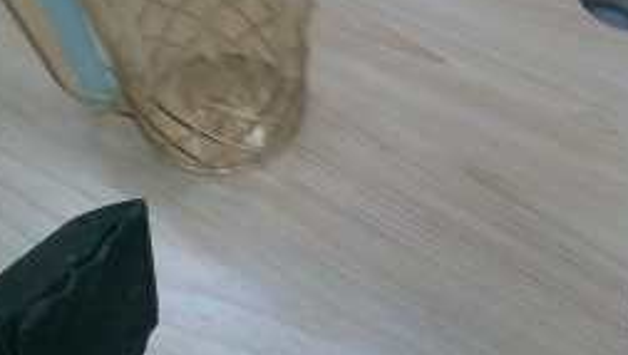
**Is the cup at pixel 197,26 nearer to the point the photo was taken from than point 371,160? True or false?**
True.

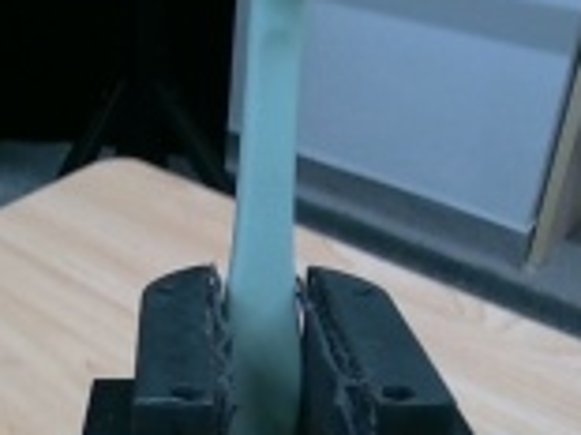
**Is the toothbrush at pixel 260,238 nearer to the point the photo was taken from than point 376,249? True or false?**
True.

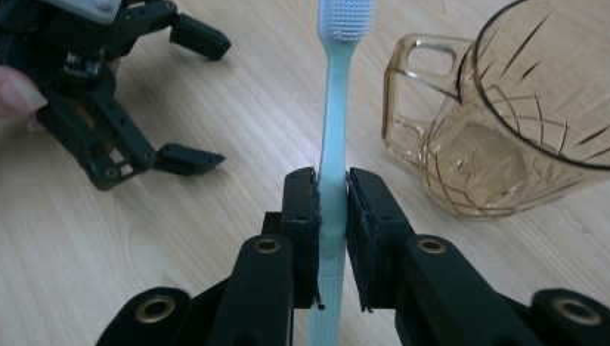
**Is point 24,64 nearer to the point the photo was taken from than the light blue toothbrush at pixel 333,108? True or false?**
False.

